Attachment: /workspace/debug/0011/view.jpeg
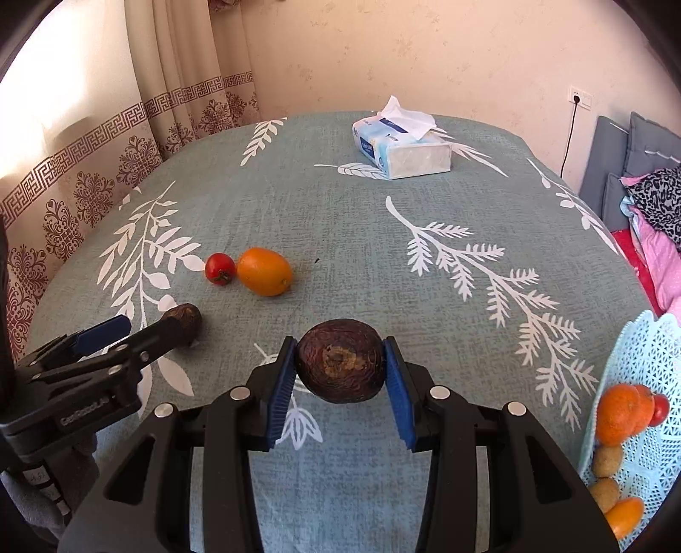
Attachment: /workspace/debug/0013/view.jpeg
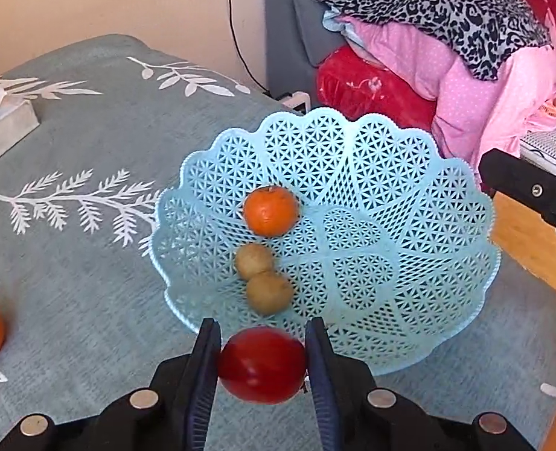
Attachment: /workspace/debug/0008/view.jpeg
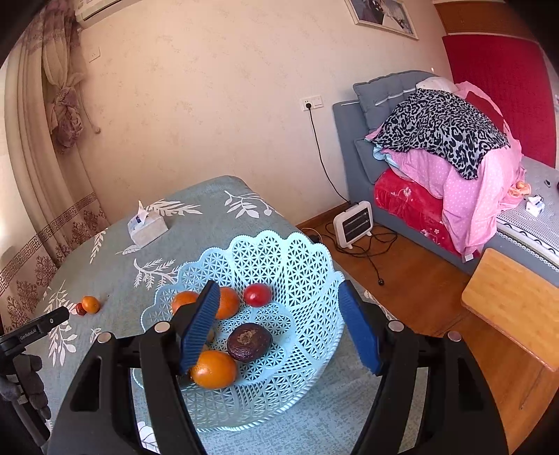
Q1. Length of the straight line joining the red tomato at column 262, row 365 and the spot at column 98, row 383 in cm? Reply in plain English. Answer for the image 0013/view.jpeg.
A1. As the crow flies, the red tomato at column 262, row 365 to the spot at column 98, row 383 is 15 cm.

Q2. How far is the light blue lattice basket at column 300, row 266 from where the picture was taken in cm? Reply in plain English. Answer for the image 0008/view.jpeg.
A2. The light blue lattice basket at column 300, row 266 lies at roughly 22 cm from the camera.

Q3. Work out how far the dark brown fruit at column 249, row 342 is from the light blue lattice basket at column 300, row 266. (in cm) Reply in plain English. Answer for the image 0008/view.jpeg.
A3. The 3D distance between the dark brown fruit at column 249, row 342 and the light blue lattice basket at column 300, row 266 comes to 9 cm.

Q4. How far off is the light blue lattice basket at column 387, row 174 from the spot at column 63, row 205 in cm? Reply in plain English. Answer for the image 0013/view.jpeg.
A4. Straight-line distance, the spot at column 63, row 205 to the light blue lattice basket at column 387, row 174: 28 cm.

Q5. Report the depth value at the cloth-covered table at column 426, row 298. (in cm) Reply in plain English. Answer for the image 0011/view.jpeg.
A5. The cloth-covered table at column 426, row 298 has a depth from the camera of 18 cm.

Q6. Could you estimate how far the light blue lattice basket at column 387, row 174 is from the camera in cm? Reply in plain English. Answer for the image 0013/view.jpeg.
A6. The distance from the camera to the light blue lattice basket at column 387, row 174 comes out to 29 cm.

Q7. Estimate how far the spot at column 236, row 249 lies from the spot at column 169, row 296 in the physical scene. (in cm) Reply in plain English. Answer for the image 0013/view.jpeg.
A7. Taking depth into account, the spot at column 169, row 296 and the spot at column 236, row 249 are 9 cm apart.

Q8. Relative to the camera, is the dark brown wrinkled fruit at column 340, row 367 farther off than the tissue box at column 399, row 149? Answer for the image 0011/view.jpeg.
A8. no

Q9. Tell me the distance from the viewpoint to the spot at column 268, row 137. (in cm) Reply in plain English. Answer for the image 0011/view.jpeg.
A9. The camera sees the spot at column 268, row 137 at a depth of 42 cm.

